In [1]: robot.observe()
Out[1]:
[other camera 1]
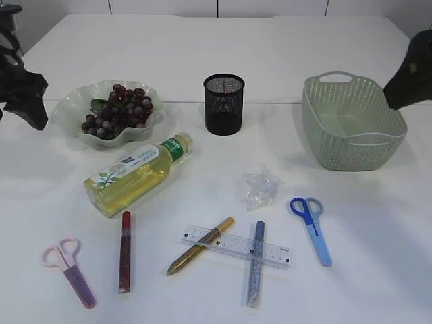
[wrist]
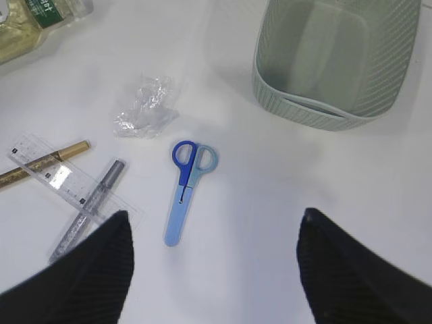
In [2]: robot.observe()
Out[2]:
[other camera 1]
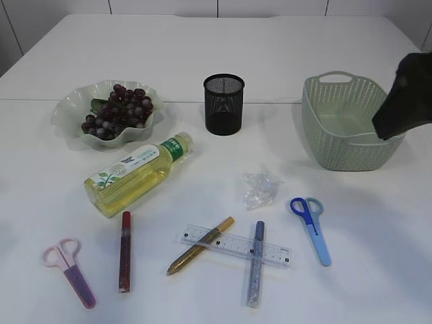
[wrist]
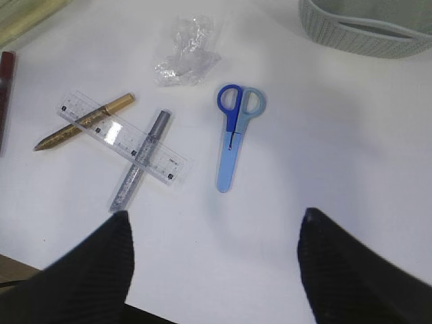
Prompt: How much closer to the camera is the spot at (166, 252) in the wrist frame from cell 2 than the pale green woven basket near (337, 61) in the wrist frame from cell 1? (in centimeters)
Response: 6.0 centimetres.

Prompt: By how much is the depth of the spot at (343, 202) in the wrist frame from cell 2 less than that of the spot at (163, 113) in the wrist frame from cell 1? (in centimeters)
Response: 5.9 centimetres.

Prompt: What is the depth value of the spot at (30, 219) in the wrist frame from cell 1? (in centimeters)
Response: 38.3 centimetres.

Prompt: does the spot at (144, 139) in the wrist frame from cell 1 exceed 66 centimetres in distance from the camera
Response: No.

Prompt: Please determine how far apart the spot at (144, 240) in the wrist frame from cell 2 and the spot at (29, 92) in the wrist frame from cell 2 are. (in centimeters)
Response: 23.4 centimetres.

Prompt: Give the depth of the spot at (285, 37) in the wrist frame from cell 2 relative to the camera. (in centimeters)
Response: 38.5 centimetres.

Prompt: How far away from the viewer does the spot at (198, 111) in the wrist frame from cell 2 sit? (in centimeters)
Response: 38.9 centimetres.

